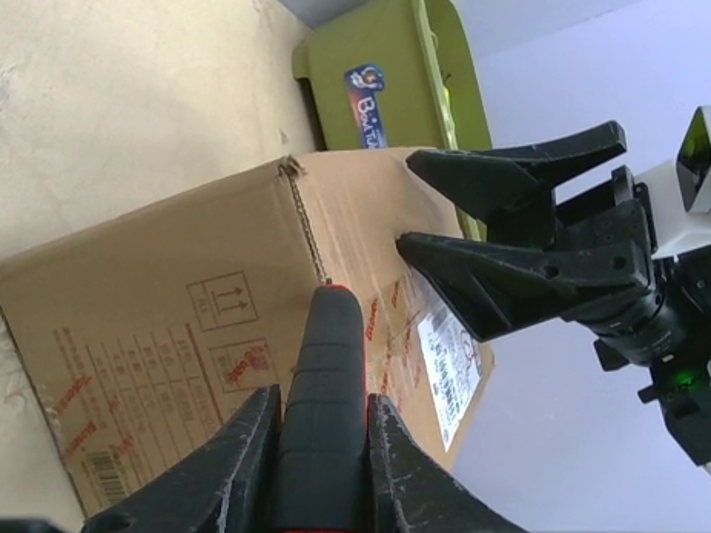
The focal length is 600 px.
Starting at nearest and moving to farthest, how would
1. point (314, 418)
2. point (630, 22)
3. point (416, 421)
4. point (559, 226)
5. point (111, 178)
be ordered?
point (314, 418)
point (416, 421)
point (559, 226)
point (111, 178)
point (630, 22)

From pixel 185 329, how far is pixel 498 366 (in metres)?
0.735

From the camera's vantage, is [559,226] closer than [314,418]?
No

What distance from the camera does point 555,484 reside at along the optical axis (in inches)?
35.21

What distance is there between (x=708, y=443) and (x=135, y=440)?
360 mm

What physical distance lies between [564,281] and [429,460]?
230 mm

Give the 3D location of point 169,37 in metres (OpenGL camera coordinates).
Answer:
(-0.153, 0.188, -0.502)

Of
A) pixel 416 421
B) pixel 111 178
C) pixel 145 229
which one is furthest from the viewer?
pixel 111 178

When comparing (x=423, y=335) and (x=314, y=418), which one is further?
(x=423, y=335)

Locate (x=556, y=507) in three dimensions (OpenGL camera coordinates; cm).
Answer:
(30.9, -37.0, -89.2)

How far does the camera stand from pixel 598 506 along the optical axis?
2.851 ft

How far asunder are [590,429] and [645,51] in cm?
56.1

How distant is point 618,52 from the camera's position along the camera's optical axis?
900 millimetres

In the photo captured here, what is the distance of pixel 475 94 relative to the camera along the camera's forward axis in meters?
0.876

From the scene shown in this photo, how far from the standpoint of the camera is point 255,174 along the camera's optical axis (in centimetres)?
24.8

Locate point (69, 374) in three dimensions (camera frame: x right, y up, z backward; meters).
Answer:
(-0.149, -0.056, -0.308)

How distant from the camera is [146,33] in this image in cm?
47.5

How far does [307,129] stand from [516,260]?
45.2cm

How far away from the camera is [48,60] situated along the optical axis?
0.379 meters

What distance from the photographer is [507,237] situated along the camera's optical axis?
1.246 feet

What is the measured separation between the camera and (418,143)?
649 mm

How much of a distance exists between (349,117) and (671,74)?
0.512 m

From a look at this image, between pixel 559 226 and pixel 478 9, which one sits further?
pixel 478 9
